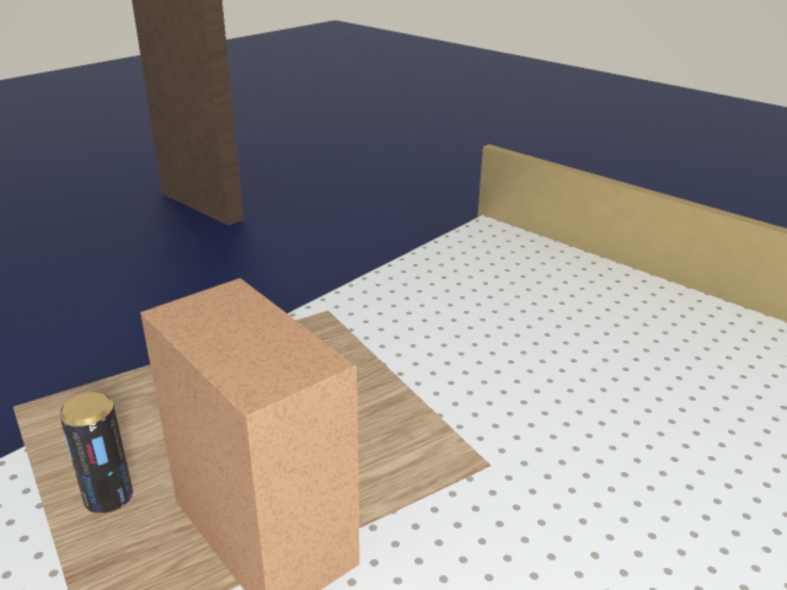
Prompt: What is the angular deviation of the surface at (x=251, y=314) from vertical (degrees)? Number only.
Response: 90

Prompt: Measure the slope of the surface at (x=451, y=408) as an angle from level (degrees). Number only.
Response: 0

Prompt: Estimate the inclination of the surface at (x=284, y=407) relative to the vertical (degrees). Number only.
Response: 1

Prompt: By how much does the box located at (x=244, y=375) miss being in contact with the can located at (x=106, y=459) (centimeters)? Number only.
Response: 5.1

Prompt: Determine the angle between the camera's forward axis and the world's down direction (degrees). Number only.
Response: 60

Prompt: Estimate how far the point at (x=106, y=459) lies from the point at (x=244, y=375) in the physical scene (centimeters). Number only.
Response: 26.1

